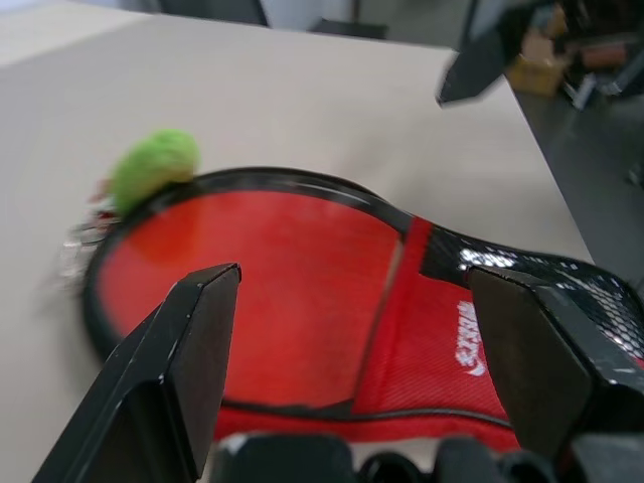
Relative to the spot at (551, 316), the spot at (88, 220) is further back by 6.6 inches.
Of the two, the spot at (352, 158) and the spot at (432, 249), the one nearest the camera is the spot at (432, 249).
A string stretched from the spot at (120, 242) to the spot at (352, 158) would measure 7.5 inches.
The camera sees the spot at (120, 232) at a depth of 8.6 inches.
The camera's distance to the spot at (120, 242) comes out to 8.4 inches.
